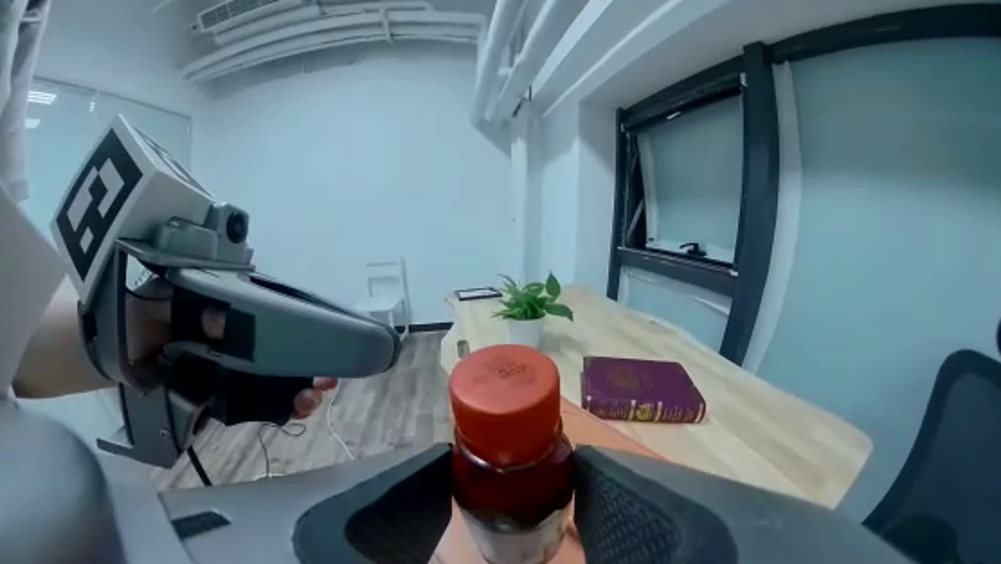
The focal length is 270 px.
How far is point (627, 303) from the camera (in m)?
1.71
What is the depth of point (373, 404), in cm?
161.7
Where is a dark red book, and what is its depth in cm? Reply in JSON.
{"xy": [620, 388], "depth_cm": 47.6}
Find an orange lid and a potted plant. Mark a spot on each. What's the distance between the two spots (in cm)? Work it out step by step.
Orange lid: pixel (506, 388), depth ≈ 8.3 cm
Potted plant: pixel (528, 303), depth ≈ 68.7 cm
Difference in the image plane ≈ 6.2 cm
Depth difference = 68.7 − 8.3 = 60.4 cm
Distance = √(difference in the image plane² + depth difference²) = √(6.2² + 60.4²) = 60.7 cm
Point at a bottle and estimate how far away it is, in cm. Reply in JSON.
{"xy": [512, 447], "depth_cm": 7.9}
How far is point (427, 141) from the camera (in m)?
2.13
